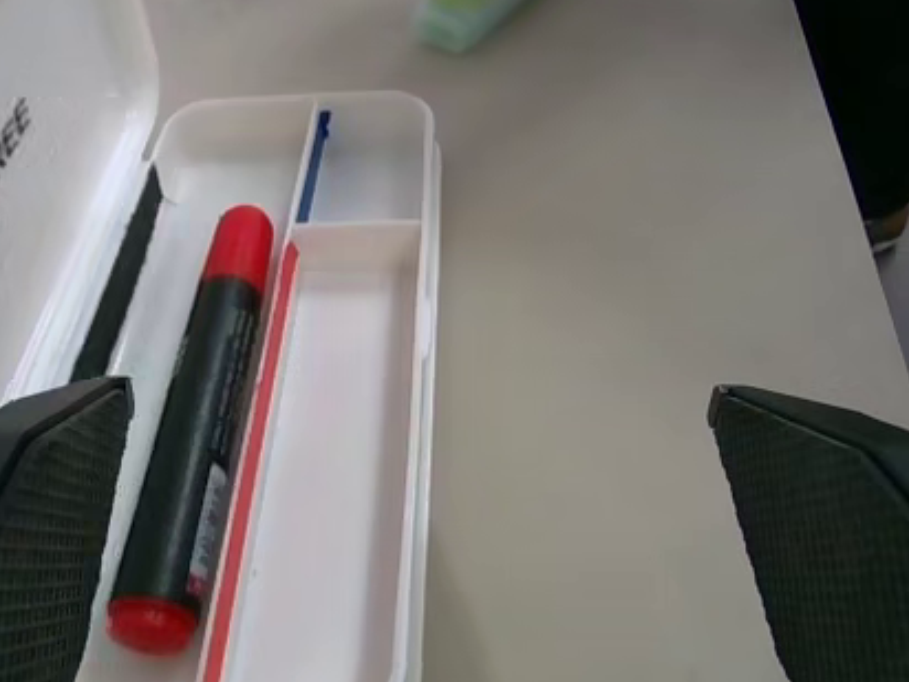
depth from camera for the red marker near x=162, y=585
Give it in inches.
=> I'd say 6.7 inches.
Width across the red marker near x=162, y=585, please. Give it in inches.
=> The red marker near x=162, y=585: about 0.7 inches.
